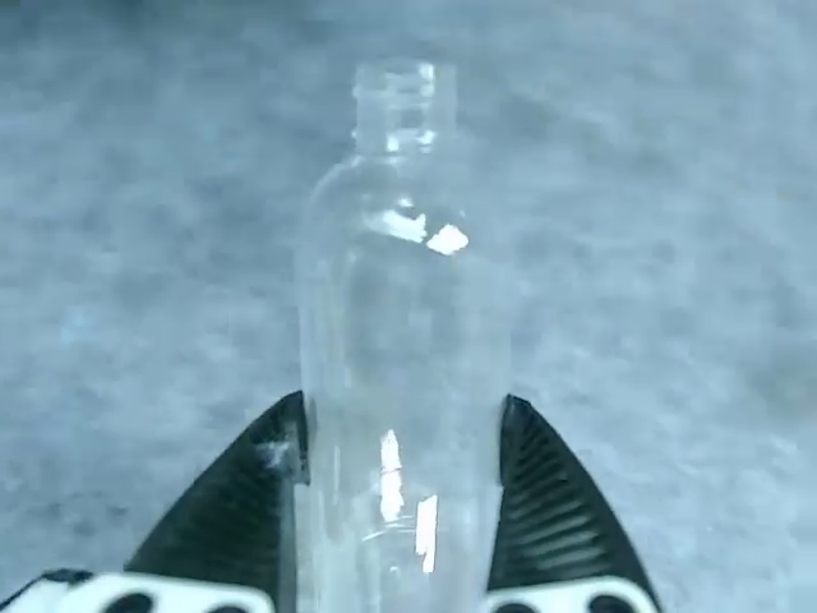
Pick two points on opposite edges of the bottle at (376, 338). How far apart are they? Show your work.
Actual size ≈ 5.5 cm
Endpoints: (302, 341), (507, 333)
Size in the image = √((507 − 302)² + (341 − 333)²) = 205 px
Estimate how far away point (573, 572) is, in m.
0.081
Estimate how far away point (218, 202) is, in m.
0.140
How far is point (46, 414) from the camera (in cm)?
16.0
